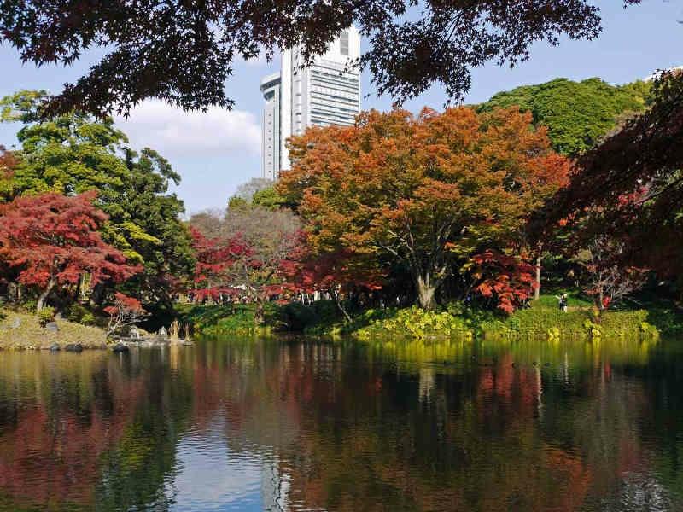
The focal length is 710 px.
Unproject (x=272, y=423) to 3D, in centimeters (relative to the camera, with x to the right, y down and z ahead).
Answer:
(-112, 273, 1153)

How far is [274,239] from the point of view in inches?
1548

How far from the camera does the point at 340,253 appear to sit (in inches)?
1358

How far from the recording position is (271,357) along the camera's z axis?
23750 mm

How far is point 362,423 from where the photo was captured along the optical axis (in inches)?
451

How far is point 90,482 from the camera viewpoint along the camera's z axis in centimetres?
816

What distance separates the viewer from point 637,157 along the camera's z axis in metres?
7.09

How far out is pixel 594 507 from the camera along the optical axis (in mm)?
7250

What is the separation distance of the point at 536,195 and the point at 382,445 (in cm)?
2226

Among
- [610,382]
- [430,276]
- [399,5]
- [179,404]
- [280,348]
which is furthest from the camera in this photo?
[430,276]

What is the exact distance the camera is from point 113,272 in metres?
30.1

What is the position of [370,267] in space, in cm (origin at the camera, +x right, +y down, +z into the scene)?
(136, 55, 3378)

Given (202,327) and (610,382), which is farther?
(202,327)

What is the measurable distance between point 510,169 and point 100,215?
56.4ft

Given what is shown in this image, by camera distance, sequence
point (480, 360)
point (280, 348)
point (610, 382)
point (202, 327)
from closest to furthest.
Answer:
point (610, 382) < point (480, 360) < point (280, 348) < point (202, 327)

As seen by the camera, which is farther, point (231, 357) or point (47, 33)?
point (231, 357)

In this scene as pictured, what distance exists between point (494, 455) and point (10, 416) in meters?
8.18

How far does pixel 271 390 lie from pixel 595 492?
8.76 m

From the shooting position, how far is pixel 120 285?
35.7m

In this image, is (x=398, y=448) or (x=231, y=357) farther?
(x=231, y=357)

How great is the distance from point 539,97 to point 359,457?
130ft

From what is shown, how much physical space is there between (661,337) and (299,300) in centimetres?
2466

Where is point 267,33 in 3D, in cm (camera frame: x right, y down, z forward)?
(-84, -254, 812)
